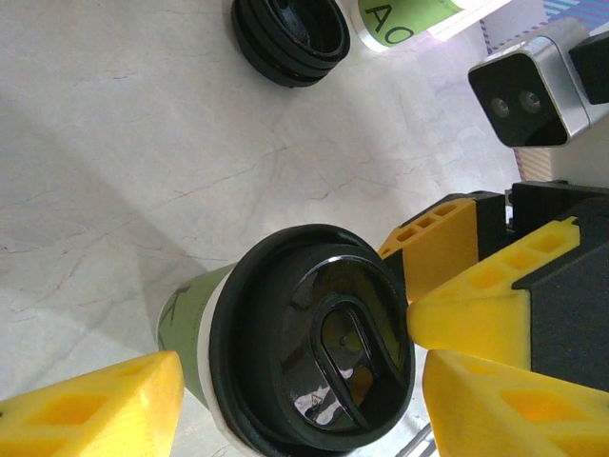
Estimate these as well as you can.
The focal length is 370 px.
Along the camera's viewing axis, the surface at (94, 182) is 209 millimetres out.
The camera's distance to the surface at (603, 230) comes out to 115 millimetres.
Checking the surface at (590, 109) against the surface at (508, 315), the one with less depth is the surface at (508, 315).
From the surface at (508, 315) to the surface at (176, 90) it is 233 millimetres.
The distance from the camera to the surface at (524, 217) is 174 millimetres.
